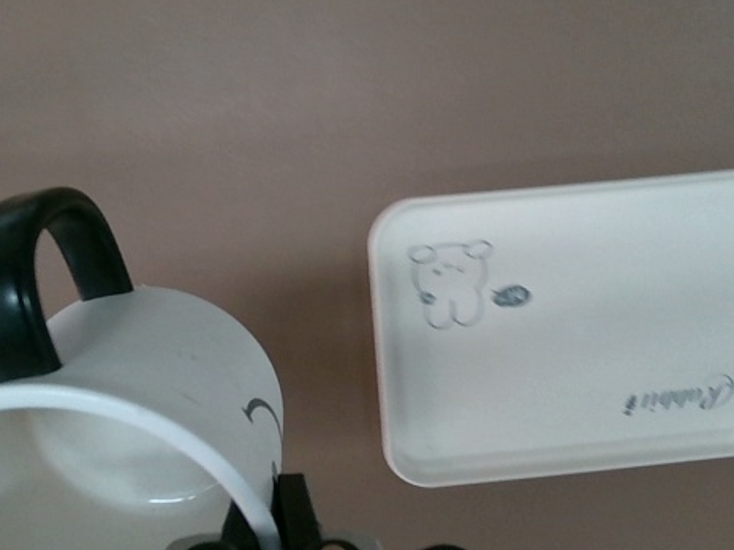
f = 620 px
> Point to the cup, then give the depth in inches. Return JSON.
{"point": [60, 492], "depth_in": 7.1}
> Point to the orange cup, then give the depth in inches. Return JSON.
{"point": null, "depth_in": null}
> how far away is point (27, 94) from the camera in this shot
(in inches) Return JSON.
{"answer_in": 15.8}
